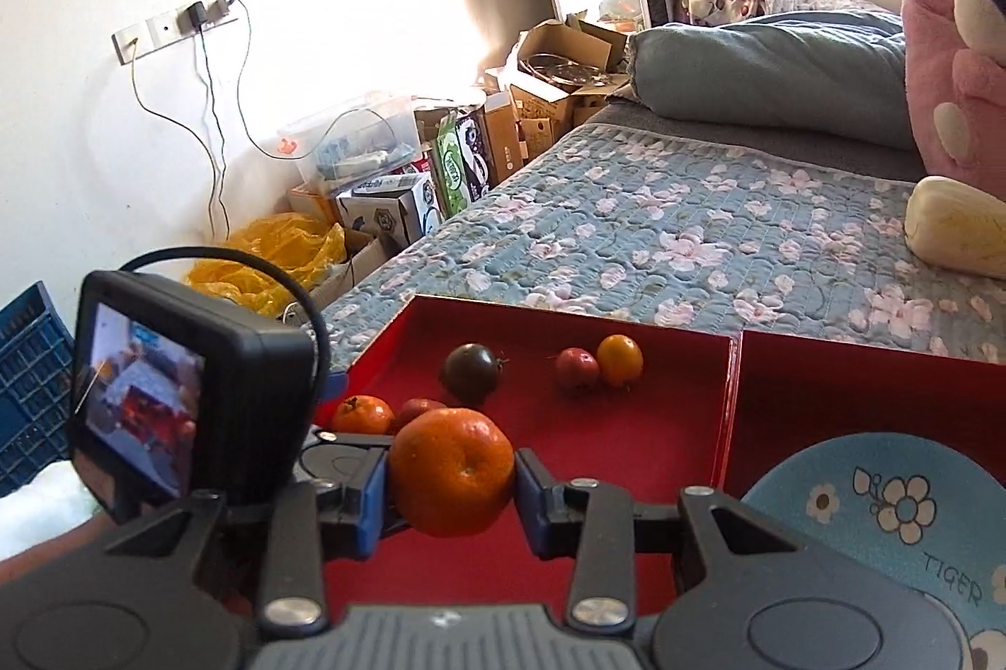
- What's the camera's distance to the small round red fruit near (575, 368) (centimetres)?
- Around 32.5 cm.
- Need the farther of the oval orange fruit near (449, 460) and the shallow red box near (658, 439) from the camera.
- The shallow red box.
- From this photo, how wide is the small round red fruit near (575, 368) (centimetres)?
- Around 2.8 cm.
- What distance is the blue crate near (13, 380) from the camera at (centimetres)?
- Around 70.5 cm.
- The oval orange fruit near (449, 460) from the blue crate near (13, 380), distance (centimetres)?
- Around 97.5 cm.
